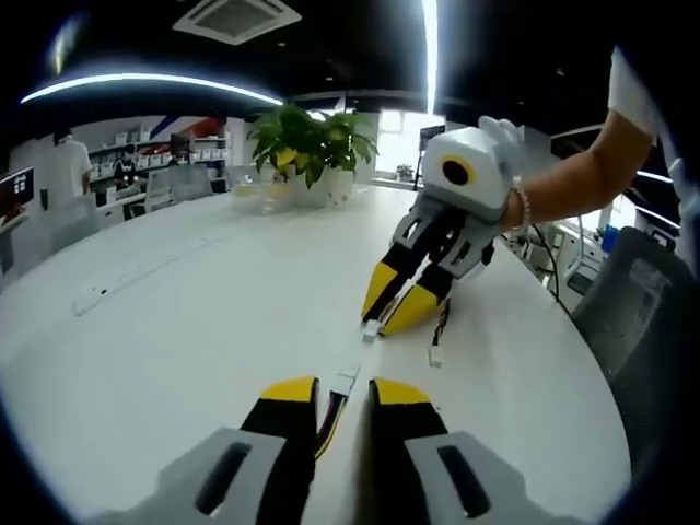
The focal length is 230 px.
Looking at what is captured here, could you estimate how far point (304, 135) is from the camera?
0.517 m

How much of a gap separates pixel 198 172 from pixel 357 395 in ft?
9.484

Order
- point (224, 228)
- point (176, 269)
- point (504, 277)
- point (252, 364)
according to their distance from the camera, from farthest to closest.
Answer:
point (224, 228) > point (504, 277) > point (176, 269) > point (252, 364)

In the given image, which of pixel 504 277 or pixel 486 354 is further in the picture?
pixel 504 277

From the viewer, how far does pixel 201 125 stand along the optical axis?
414.8cm

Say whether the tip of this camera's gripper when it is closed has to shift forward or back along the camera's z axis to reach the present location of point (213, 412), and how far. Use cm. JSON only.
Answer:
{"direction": "back", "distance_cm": 2.7}

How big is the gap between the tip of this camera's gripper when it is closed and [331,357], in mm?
32

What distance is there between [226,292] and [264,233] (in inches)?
8.43

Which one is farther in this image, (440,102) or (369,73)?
(440,102)

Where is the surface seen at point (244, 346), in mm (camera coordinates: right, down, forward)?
(-76, 55, 152)

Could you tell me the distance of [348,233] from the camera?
0.433m

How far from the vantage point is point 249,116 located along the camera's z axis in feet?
16.690

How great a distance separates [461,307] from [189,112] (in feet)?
21.503

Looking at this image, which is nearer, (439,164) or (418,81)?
(439,164)

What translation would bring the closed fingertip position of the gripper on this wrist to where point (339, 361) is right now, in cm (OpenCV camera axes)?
(-0.3, 1.1, 2.6)

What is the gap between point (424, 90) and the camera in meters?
3.481

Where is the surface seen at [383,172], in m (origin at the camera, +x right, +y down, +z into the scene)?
(0.841, -2.328, 5.015)

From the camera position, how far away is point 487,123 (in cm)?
13.7

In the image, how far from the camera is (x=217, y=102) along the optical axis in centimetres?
374.9

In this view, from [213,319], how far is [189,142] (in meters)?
4.276

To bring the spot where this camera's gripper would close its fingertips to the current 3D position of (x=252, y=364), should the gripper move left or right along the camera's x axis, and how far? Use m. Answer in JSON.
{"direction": "left", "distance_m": 0.062}

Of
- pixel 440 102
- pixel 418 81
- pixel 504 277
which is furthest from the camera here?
pixel 440 102

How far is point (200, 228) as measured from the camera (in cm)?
43.0

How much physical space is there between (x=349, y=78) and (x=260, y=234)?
15.910 ft

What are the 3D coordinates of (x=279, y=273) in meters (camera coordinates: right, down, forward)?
(-0.079, 0.002, 0.261)

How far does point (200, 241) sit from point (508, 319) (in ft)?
1.553

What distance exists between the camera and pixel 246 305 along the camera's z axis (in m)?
0.198
